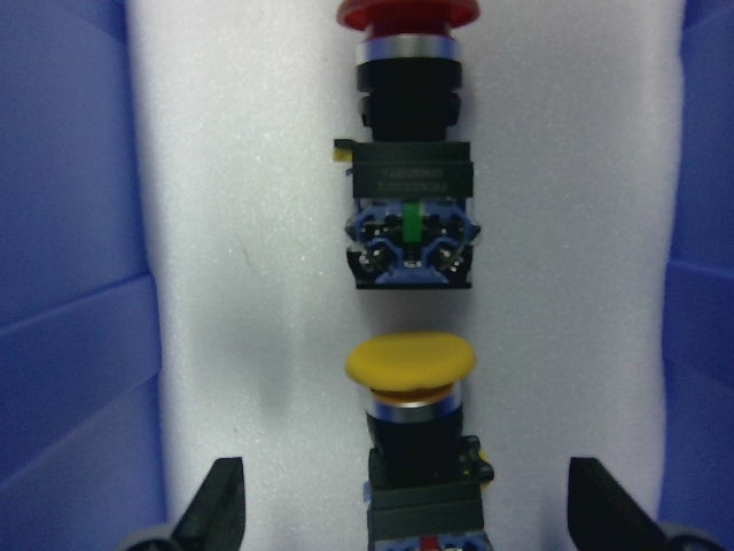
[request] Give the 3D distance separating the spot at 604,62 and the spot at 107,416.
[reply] Approximately 18.2cm.
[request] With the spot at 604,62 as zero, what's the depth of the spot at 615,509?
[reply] Approximately -4.9cm.
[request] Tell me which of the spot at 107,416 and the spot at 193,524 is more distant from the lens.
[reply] The spot at 107,416.
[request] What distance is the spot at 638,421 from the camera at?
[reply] Approximately 18.3cm.
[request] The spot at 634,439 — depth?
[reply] Approximately 18.4cm.
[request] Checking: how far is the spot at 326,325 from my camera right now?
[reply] Approximately 18.0cm.
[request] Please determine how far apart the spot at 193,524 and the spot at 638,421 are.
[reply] Approximately 14.7cm.
